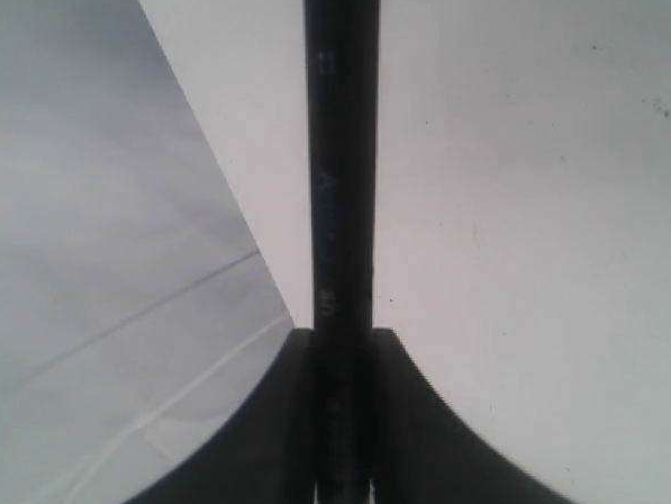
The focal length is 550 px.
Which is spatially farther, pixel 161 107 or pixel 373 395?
pixel 161 107

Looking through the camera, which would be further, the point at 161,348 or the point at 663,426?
the point at 161,348

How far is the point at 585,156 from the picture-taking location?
146 millimetres

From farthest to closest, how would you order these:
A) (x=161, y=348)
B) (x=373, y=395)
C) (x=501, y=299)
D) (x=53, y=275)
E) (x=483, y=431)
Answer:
(x=161, y=348), (x=53, y=275), (x=483, y=431), (x=501, y=299), (x=373, y=395)

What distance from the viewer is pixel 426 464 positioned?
0.071 m

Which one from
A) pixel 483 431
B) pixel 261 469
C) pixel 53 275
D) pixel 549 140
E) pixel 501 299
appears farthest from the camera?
pixel 53 275

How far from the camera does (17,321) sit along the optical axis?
0.290 m

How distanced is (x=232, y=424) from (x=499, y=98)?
4.66 inches

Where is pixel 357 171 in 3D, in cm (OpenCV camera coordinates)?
(0.4, -1.3, 8.6)

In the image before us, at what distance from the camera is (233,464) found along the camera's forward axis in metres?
0.071

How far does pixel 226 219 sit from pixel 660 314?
0.250m

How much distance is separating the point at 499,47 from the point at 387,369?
9.9 centimetres

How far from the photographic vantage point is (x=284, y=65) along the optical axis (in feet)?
0.710

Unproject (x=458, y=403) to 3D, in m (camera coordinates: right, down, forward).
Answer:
(0.051, 0.062, 0.234)

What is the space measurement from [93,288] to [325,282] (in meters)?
0.253

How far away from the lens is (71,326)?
302mm

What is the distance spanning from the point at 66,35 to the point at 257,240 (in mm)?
153

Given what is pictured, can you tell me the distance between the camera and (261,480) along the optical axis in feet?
0.221

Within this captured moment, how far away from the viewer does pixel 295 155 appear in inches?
9.37

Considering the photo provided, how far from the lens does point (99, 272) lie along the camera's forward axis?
31.1cm

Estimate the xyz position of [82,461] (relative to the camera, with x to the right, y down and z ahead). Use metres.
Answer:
(-0.133, 0.109, 0.299)

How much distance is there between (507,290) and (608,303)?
33 millimetres
